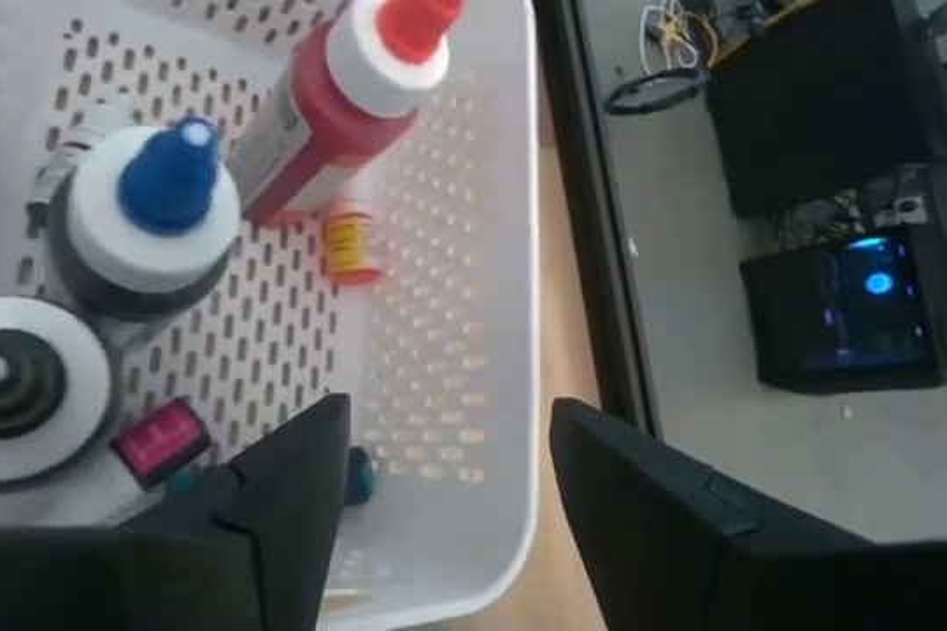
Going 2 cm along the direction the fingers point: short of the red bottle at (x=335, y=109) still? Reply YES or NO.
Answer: YES
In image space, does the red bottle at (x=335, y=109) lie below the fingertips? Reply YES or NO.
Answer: NO
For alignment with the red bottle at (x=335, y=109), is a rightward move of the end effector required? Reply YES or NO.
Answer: NO
